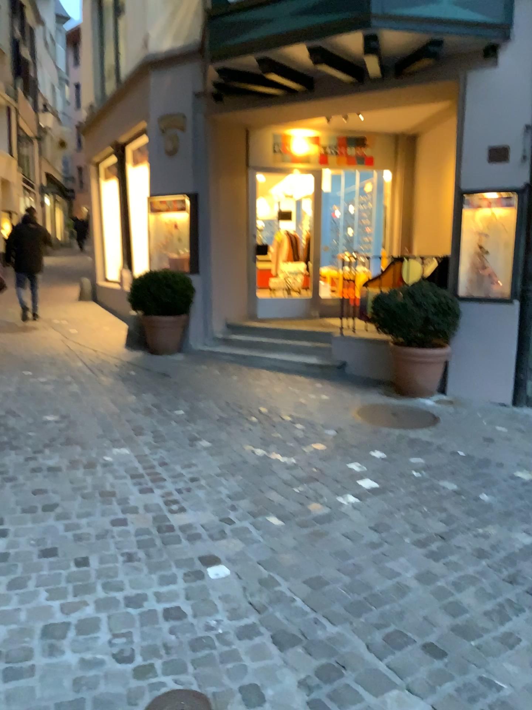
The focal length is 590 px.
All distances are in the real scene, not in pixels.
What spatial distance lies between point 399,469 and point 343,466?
1.13ft

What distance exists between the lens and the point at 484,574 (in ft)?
8.10

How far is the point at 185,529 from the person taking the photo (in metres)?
2.77

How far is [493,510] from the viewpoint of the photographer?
10.2ft

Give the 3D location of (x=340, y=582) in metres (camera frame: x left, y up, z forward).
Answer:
(-0.31, -0.95, 2.36)

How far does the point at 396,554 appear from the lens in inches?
103

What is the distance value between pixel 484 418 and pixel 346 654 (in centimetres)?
323

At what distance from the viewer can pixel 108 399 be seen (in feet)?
16.1

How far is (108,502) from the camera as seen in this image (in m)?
3.02

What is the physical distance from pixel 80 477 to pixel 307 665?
1875mm

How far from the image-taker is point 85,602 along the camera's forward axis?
2.17 meters

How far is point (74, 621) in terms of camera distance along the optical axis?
2.05 metres

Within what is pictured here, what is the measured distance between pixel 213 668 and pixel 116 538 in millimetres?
958

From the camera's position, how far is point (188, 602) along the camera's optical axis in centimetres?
219

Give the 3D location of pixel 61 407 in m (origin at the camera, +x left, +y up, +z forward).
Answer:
(1.61, -0.48, 4.62)

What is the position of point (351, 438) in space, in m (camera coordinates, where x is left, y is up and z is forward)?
(-0.62, -0.65, 4.18)

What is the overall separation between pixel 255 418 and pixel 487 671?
2789 mm
